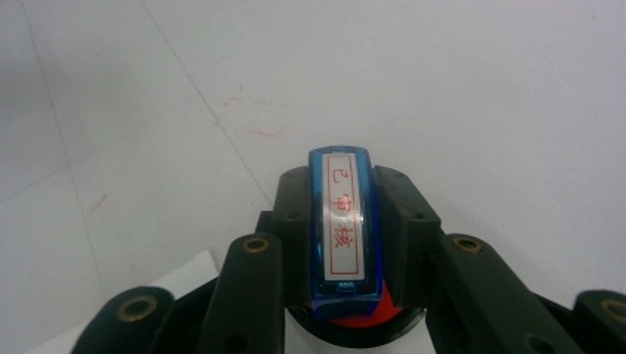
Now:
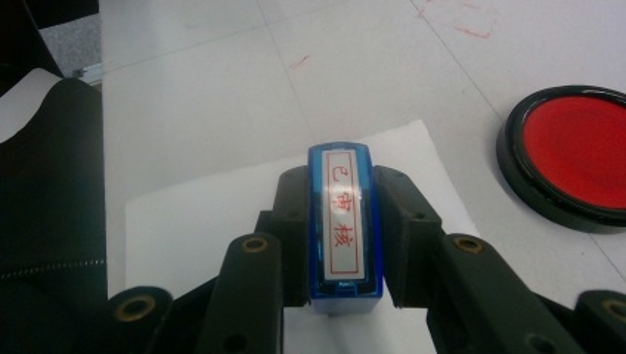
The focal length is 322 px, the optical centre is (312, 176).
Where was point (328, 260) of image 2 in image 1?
moved
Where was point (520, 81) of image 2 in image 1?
hidden
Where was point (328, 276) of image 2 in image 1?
moved
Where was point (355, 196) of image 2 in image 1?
moved
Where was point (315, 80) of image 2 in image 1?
[111, 222]
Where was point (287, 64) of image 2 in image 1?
[85, 208]
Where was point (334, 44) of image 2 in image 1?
[133, 175]
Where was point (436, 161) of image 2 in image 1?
hidden
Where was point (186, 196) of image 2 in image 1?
out of view
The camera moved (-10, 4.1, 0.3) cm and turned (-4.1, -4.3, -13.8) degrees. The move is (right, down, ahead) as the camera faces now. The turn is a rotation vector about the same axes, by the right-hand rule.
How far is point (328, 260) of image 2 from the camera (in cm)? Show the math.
In image 1: it moved, so can't triangulate
Depth by eye ≈ 8.1 cm
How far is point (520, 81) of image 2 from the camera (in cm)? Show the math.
In image 1: hidden, so can't triangulate
Depth by eye ≈ 16.9 cm
